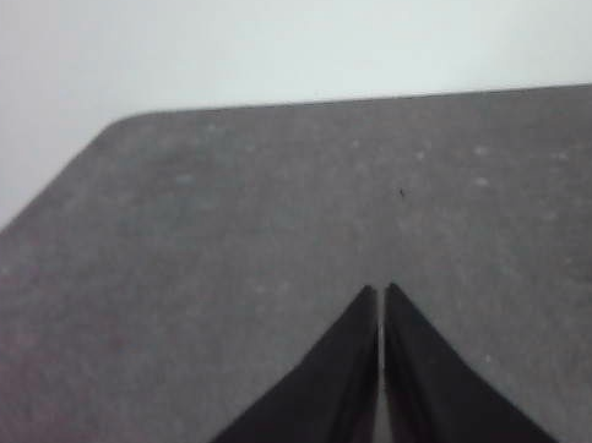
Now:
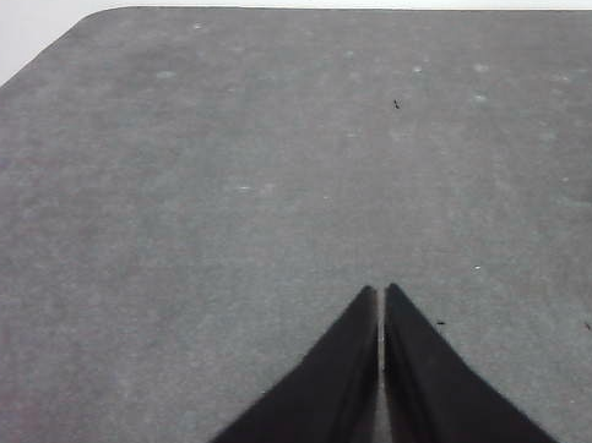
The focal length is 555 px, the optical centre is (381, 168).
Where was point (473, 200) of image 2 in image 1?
[480, 287]
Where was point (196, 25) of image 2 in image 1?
[211, 127]
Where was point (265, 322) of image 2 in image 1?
hidden
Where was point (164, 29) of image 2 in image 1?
[182, 133]
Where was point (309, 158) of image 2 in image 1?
[321, 254]
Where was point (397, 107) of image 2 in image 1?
[403, 195]
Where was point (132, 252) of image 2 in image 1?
[158, 363]
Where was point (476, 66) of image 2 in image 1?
[476, 149]
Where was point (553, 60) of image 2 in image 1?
[550, 138]
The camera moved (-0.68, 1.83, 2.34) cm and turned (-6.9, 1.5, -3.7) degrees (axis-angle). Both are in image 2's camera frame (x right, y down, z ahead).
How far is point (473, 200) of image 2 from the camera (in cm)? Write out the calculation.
In image 1: (480, 287)
Lens distortion: small
Corrected for the turn = (480, 287) rotated by (6.9, -1.5, 3.7) degrees = (458, 224)
Disparity in y = 224 - 200 = 24 px
Pixels from centre = 224 - 168 = 56 px
Depth = (focal length * move down - pixels from centre * move ahead) / disparity = (555 * 1.83 - 56 * 2.34) / 24 = (1015.65 - 131.04) / 24 = 884.61 / 24 = 36.9 cm
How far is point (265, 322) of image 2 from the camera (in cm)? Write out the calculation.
In image 1: hidden, so can't triangulate
Depth by eye: about 26.9 cm
